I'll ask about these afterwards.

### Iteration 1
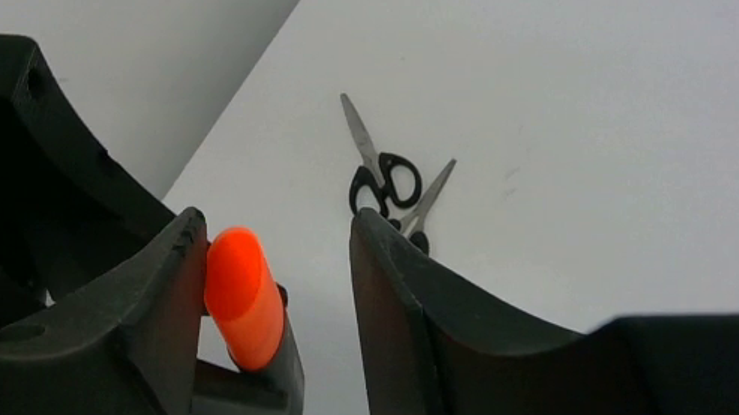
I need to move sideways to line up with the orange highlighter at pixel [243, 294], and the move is 8 millimetres to the left.

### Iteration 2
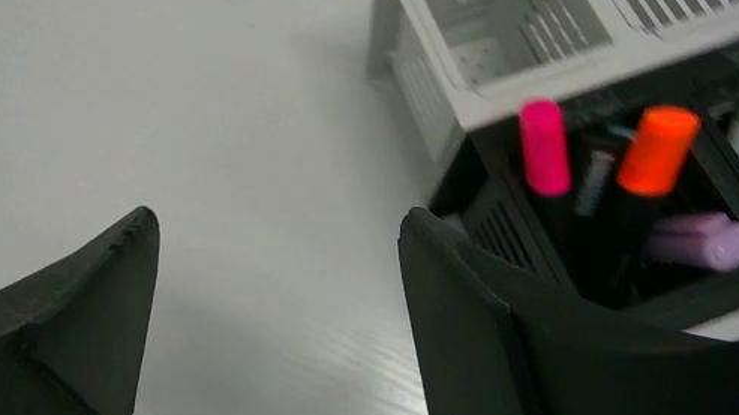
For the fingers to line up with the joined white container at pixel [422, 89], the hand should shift 83 millimetres to the right.
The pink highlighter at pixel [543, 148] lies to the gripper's right.
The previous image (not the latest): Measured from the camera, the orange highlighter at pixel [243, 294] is 142 millimetres away.
